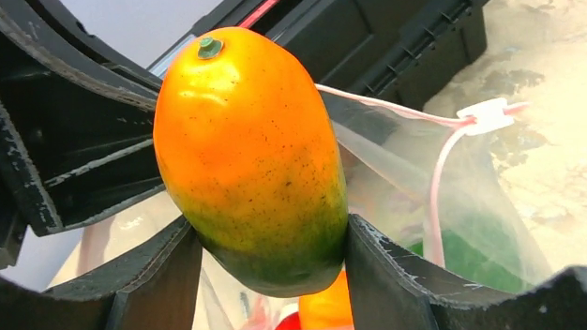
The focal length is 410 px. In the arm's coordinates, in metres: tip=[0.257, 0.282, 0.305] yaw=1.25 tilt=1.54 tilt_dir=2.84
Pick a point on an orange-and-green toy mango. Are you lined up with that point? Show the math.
Orange-and-green toy mango: at (249, 164)
Spot straight below the gripper: (273, 222)
Error right in the picture ~ 0.019 m, after correcting for the viewing angle (in raw pixels, the point is left of the landing spot)
Error up in the picture ~ -0.014 m, after correcting for the viewing angle (in raw pixels, the point is above the landing spot)
Picture right, in the arm's axes = (cos(yaw), sin(yaw)) = (cos(1.25), sin(1.25)) = (0.315, 0.949)
Picture up, in the arm's axes = (-sin(yaw), cos(yaw)) = (-0.949, 0.315)
Move = error right * picture right + error up * picture up = 0.019 * (0.315, 0.949) + (-0.014) * (-0.949, 0.315) = (0.019, 0.014) m
Goal = tip + move = (0.257, 0.282) + (0.019, 0.014) = (0.276, 0.296) m
Distance to move = sqrt(0.019**2 + 0.014**2) = 0.024 m
Lined up (within 0.02 m)? 0.024 >= 0.02, so no
